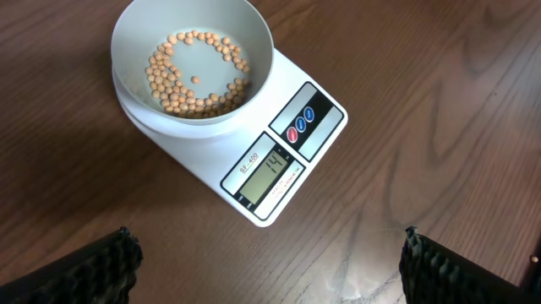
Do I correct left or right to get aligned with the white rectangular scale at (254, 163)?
left
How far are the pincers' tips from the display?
about 0.171 m
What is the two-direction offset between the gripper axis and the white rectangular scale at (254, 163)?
0.017 m left; 0.052 m down
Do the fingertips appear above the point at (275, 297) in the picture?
yes
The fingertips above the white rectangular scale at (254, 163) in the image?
no
